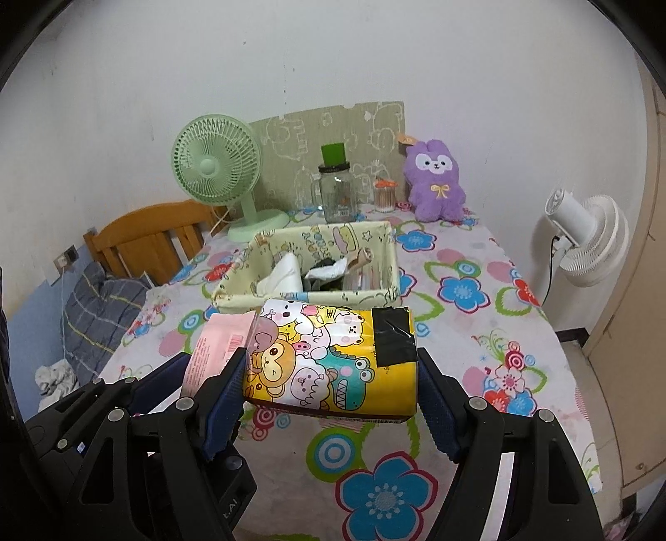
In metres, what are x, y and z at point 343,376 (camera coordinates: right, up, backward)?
(0.005, -0.036, -0.096)

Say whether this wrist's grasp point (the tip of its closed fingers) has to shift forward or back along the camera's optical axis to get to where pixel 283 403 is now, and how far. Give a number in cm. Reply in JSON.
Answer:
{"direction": "back", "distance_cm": 3.6}

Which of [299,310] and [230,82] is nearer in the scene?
[299,310]

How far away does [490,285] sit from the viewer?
13.54 inches

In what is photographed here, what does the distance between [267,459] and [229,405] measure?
6.73 inches

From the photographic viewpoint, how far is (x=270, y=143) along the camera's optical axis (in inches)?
24.44

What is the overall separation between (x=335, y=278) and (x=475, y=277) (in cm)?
23.3

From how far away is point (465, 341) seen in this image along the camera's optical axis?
10.80 inches

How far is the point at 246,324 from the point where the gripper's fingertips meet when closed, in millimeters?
59

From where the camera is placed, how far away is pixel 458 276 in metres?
0.374

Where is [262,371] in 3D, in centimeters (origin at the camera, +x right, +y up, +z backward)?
(-2.9, -3.6, -10.1)

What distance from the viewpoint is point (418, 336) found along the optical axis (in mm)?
296

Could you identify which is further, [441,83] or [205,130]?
[441,83]

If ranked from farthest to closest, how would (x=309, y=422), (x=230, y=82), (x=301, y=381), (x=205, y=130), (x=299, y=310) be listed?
(x=230, y=82) → (x=205, y=130) → (x=309, y=422) → (x=299, y=310) → (x=301, y=381)

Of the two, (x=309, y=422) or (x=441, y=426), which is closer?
(x=441, y=426)

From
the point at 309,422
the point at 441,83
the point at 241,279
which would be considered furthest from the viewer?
the point at 441,83

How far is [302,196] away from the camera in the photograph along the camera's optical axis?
0.710 meters

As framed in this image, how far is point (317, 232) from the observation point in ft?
1.167

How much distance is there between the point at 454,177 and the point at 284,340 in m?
0.577

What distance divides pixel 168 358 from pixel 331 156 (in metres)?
0.500

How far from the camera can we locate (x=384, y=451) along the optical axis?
0.634 ft

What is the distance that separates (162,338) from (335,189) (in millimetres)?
458

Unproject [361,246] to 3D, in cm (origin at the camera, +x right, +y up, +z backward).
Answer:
(4.3, 5.4, -35.6)

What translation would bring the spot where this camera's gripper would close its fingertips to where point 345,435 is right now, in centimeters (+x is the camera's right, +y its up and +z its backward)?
(1.2, -10.6, -8.5)

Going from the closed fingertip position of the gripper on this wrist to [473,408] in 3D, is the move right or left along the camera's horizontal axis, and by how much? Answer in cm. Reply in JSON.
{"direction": "right", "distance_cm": 4.5}

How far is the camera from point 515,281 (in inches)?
13.35

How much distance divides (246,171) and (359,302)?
0.409 metres
